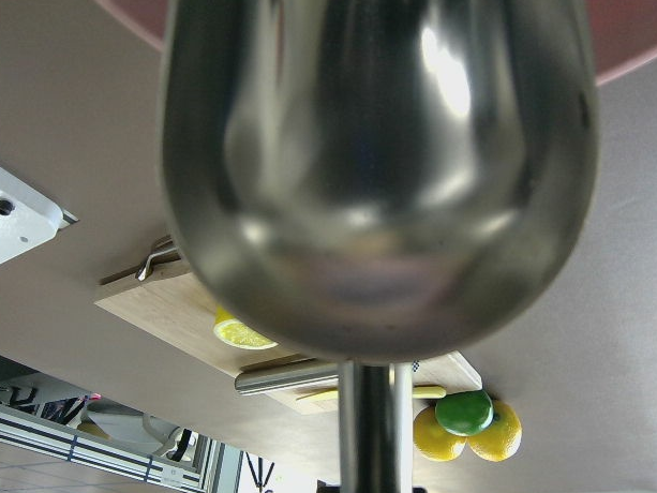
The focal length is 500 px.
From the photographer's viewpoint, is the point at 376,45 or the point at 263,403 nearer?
the point at 376,45

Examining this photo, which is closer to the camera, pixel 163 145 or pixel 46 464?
pixel 163 145

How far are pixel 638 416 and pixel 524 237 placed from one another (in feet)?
2.183

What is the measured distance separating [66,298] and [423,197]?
463mm

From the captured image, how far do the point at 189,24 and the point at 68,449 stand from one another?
1.362 metres

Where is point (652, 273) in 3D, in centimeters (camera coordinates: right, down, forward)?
(24.6, 2.1, 37.5)

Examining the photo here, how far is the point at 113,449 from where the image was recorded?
129.3 cm

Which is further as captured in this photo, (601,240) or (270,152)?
(601,240)

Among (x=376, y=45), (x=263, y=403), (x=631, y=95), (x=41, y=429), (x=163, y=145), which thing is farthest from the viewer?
(x=41, y=429)

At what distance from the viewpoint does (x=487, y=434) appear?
1.869 feet

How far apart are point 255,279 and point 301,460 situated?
2.978ft

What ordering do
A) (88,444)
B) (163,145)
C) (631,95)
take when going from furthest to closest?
(88,444), (631,95), (163,145)

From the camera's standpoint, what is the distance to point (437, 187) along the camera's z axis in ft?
0.290

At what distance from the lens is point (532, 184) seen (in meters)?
0.097

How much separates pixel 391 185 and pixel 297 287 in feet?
0.091

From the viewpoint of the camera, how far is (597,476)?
0.882m

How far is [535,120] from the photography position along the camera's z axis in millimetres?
93

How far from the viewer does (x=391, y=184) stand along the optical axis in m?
0.086

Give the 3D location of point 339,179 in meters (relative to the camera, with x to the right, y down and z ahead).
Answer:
(0.002, -0.012, 0.086)

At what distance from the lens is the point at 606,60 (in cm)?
13.9

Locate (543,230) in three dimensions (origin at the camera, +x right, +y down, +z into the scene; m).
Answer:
(0.045, -0.003, 0.104)

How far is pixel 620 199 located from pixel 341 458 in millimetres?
281

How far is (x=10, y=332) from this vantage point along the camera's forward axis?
0.536 metres
